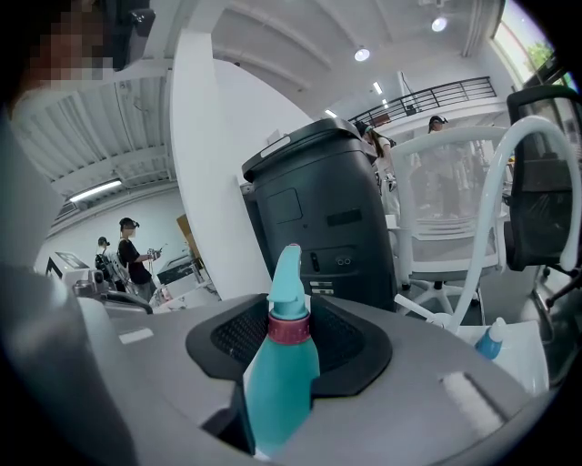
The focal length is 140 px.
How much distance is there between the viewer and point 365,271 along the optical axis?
1.503ft

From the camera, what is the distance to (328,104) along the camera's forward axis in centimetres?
405.3

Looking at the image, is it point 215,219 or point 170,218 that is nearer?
point 215,219

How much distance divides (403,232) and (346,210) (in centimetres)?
27.9

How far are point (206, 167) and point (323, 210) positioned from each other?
0.49 meters

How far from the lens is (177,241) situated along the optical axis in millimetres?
2818

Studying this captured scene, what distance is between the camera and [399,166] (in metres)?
0.35

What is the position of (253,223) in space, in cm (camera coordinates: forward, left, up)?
(67.6, 19.4, 2.4)

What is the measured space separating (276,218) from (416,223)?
22.19 inches

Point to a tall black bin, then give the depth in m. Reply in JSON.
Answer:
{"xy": [318, 219], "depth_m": 0.486}

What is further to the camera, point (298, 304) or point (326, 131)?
point (326, 131)

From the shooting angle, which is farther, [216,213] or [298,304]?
[216,213]

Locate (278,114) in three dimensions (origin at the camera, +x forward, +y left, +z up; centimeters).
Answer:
(187.8, 21.5, 187.8)

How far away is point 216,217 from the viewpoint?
1.667ft

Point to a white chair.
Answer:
(473, 210)

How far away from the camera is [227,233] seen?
536 millimetres

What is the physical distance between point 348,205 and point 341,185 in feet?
0.23

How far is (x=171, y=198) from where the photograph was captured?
2.79 meters

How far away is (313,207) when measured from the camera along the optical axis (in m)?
0.48

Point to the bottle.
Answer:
[283, 374]
